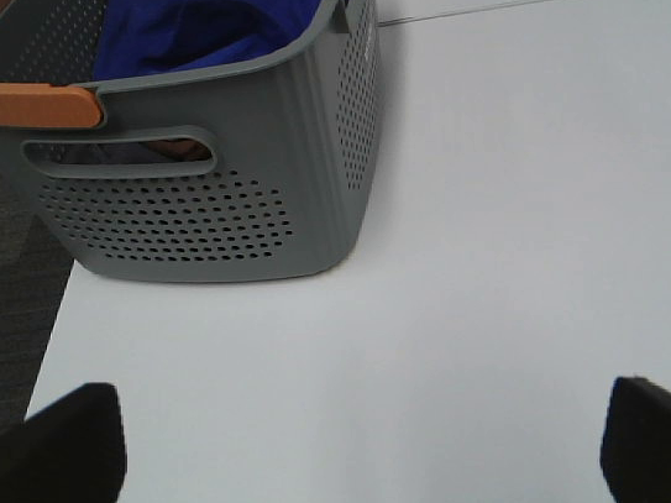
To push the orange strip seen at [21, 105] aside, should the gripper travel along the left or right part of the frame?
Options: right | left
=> left
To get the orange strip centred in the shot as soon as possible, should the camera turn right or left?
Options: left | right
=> left
